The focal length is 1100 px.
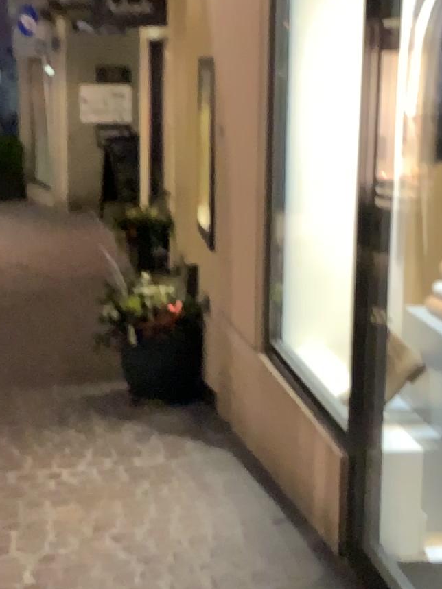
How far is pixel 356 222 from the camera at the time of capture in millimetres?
3157

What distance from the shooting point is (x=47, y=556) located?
3395 millimetres

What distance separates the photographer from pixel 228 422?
4.53 meters

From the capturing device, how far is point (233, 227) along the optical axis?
4.23 m

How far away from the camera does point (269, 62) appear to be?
428 centimetres

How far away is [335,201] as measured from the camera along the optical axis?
4.19 m

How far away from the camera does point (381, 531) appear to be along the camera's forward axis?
3318 millimetres

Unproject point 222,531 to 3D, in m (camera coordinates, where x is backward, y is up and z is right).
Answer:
(-3.60, -0.76, 0.00)

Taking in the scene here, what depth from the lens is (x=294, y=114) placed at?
4.27 meters

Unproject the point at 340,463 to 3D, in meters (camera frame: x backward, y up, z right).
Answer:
(-3.21, -0.49, 0.34)

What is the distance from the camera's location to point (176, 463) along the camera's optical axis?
4301mm
